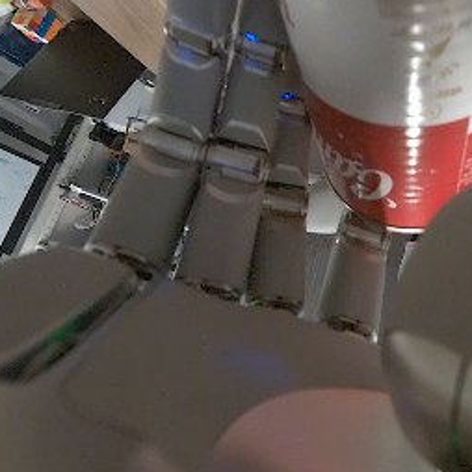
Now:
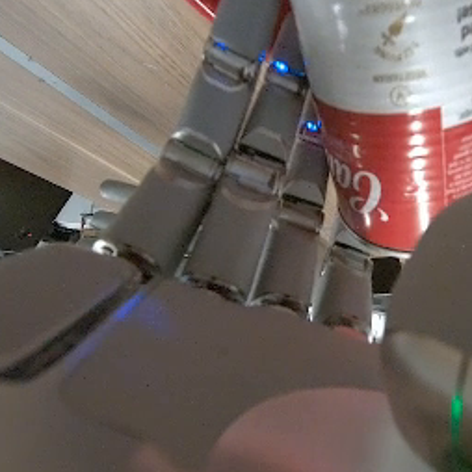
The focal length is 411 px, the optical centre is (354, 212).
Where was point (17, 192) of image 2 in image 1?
[92, 64]
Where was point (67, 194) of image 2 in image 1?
[139, 70]
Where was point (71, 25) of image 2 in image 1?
out of view
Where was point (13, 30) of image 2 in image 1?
out of view
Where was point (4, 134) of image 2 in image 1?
out of view
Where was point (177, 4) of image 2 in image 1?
out of view
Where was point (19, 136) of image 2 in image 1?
out of view
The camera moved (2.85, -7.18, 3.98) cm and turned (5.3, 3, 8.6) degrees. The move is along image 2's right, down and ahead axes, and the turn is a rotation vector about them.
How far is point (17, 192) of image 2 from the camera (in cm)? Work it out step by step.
Match in image 1: (92, 64)
Lens distortion: small, but non-square pixels can throw off triangulation
Estimated depth ≈ 70.3 cm
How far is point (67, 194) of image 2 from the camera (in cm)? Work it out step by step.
Match in image 1: (139, 70)
Lens distortion: small, but non-square pixels can throw off triangulation
Estimated depth ≈ 66.5 cm
